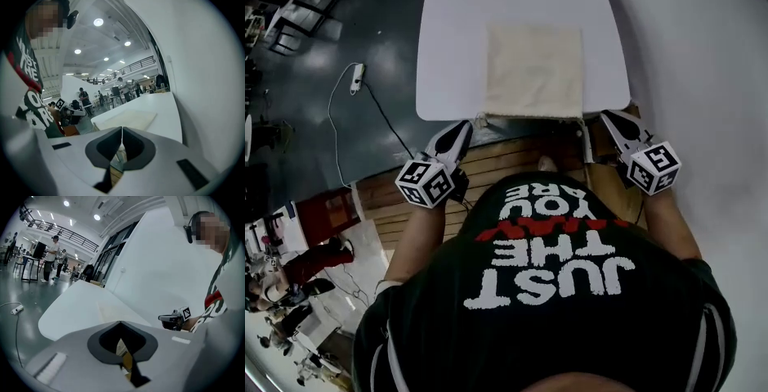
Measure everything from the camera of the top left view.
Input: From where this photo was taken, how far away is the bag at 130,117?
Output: 43.2 cm
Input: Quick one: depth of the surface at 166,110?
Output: 39.1 cm
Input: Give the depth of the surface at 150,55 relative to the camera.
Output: 505.8 cm
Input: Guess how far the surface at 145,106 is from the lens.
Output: 60.0 cm
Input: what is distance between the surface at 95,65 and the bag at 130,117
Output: 874.7 cm
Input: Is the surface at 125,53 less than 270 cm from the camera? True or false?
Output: False
